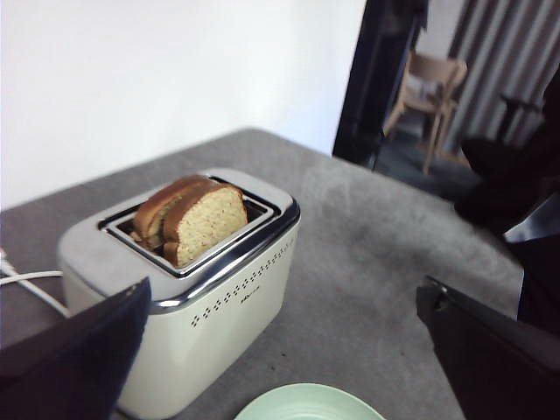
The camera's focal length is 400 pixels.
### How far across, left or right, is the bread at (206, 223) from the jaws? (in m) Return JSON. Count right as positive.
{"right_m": -0.080}

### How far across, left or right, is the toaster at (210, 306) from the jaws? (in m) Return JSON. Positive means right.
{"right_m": -0.070}

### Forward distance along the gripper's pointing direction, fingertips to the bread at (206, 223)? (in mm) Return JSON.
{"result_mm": 252}

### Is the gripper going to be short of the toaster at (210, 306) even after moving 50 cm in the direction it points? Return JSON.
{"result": false}

